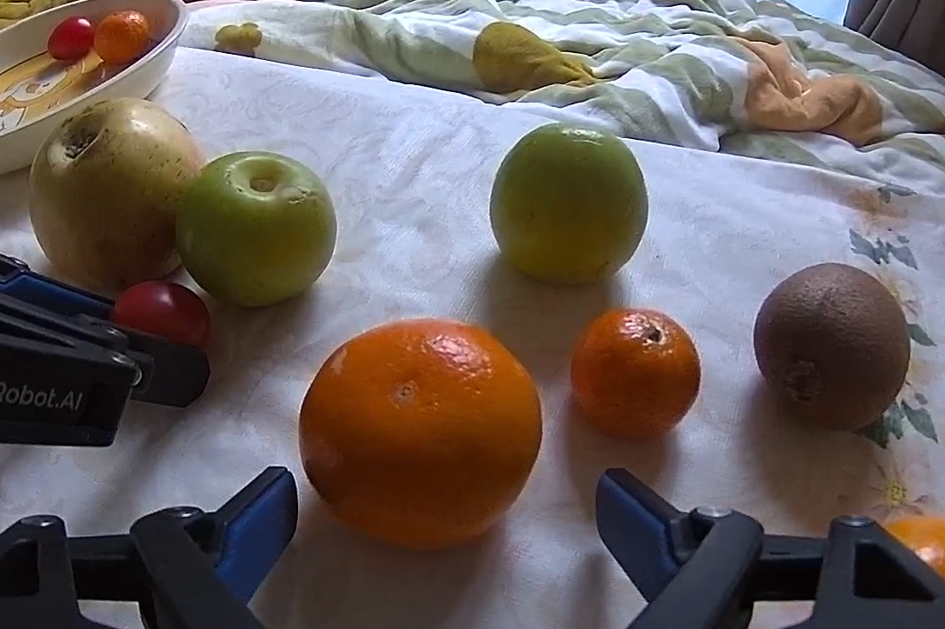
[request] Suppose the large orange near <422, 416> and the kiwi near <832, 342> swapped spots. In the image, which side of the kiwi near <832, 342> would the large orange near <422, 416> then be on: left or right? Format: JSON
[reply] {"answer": "right"}
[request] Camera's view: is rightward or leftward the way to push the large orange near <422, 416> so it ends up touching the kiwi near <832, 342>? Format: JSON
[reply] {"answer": "rightward"}
